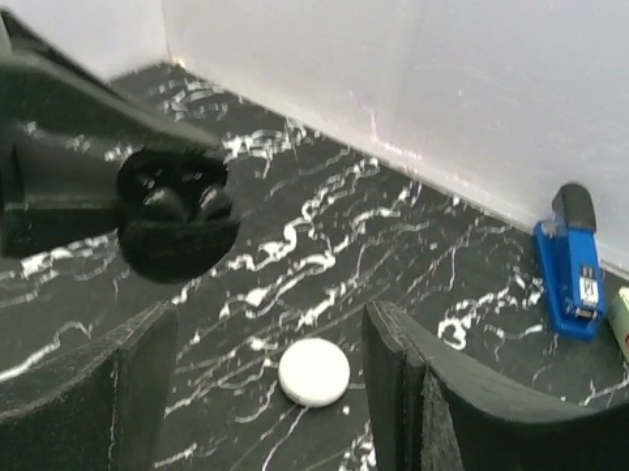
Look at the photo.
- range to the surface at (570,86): 48 cm
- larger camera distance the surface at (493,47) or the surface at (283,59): the surface at (283,59)
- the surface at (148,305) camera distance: 40 cm
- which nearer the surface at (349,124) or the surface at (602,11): the surface at (602,11)
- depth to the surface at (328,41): 61 cm
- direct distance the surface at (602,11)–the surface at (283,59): 36 cm
